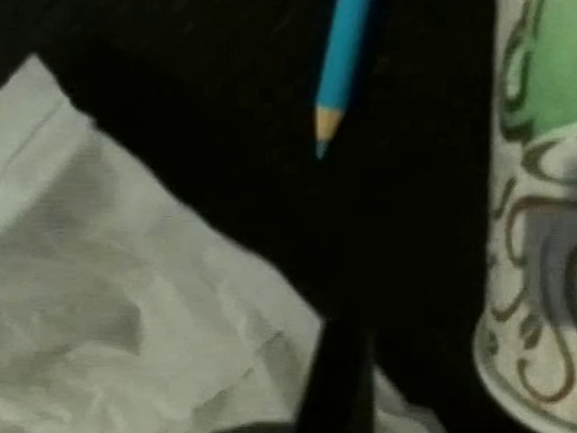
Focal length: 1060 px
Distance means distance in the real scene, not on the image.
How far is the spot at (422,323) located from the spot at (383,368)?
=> 1.9cm.
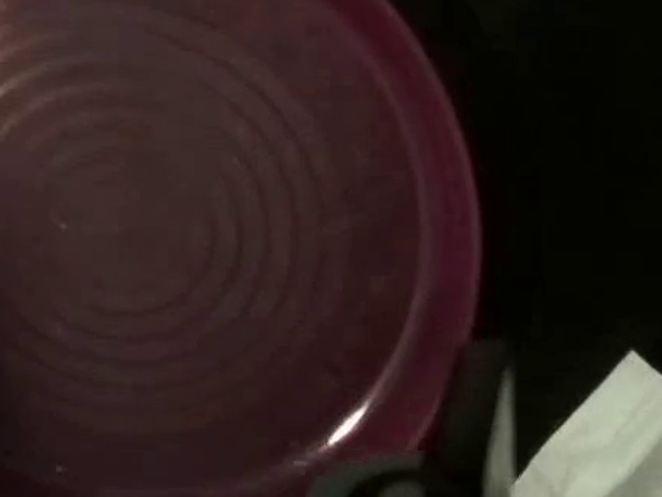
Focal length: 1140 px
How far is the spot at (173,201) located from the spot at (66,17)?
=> 5.1cm.
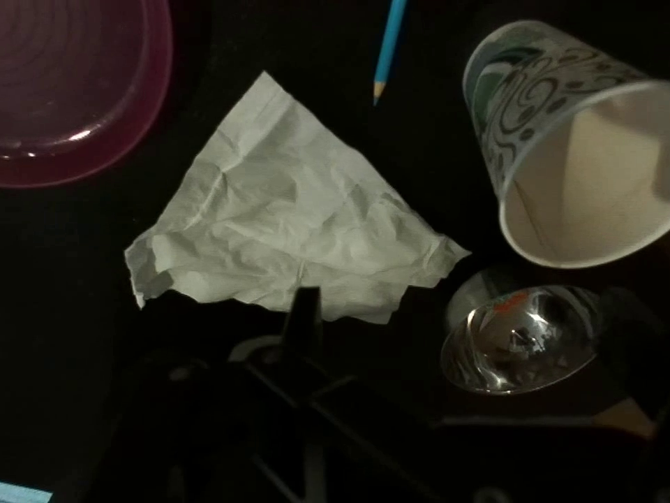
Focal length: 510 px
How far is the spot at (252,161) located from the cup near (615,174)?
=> 18.6cm.
